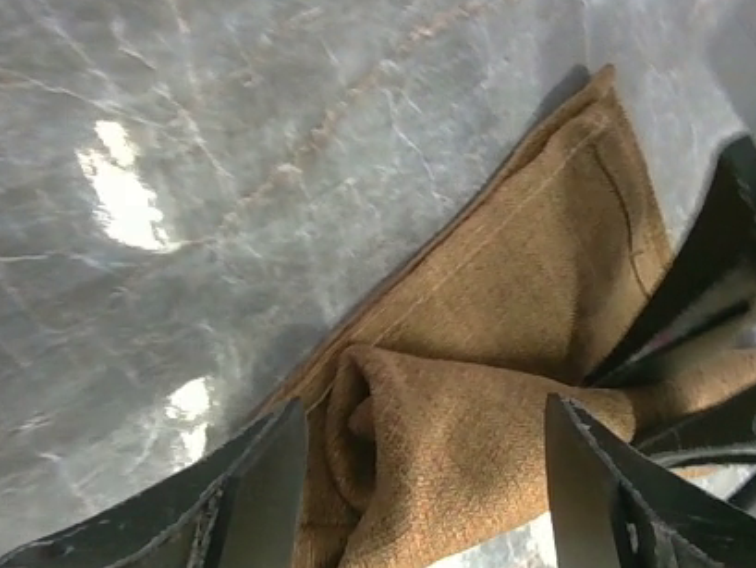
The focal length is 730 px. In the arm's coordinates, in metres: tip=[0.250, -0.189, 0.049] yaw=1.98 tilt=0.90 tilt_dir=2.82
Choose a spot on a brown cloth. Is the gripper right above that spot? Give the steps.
Brown cloth: pixel (424, 396)
Going straight down, the gripper lands at: (314, 368)
Gap right in the image ≈ 0.018 m
Gap up in the image ≈ -0.006 m
Image right, in the arm's axes = (cos(yaw), sin(yaw)) = (cos(1.98), sin(1.98)) = (-0.398, 0.917)
Image up, in the arm's axes = (-sin(yaw), cos(yaw)) = (-0.917, -0.398)
Move = gap right × image right + gap up × image up = 0.018 × (-0.398, 0.917) + (-0.006) × (-0.917, -0.398) = (-0.002, 0.019) m
New position = tip + move = (0.250, -0.189) + (-0.002, 0.019) = (0.248, -0.170) m
Length of the move = √((-0.002)² + 0.019²) = 0.019 m
Lined up (within 0.02 m)? 0.019 < 0.02, so yes
